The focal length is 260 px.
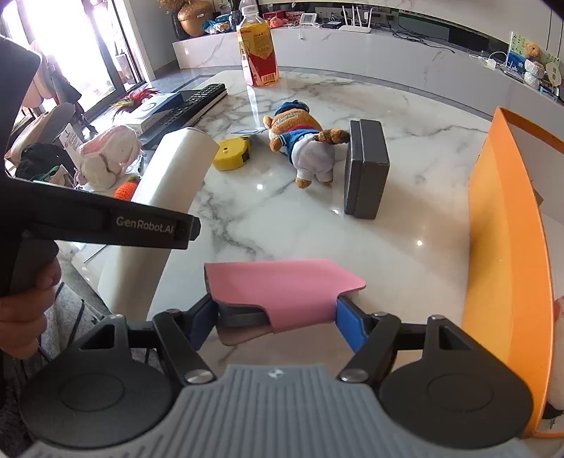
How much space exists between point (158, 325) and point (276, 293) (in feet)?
0.20

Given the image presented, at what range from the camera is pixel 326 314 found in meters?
0.13

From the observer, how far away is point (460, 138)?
0.32 metres

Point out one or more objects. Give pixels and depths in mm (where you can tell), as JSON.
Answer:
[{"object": "worktop", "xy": [317, 225], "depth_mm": 256}, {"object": "glossy tabletop", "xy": [317, 246], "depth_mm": 242}, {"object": "blown-out window", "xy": [71, 38]}, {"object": "grey box", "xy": [366, 173], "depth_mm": 206}, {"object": "pink pouch", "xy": [282, 285], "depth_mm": 132}, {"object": "orange box", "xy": [508, 254]}]

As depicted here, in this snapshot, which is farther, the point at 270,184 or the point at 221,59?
the point at 221,59

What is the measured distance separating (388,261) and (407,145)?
0.630 ft

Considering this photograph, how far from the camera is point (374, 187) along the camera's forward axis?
217 millimetres

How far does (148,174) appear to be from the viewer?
0.620ft

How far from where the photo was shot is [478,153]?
0.30 meters

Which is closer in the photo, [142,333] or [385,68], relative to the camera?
[142,333]

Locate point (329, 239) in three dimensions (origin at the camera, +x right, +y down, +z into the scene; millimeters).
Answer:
(48, 1, 245)

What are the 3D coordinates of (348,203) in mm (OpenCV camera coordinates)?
(67, -32, 242)

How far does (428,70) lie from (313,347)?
1.62 metres

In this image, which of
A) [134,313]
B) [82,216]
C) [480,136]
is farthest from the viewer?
[480,136]

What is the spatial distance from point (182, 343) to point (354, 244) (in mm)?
196

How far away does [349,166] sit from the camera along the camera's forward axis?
0.22m

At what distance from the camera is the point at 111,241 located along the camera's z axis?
89 mm

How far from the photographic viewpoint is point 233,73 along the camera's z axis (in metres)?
0.56
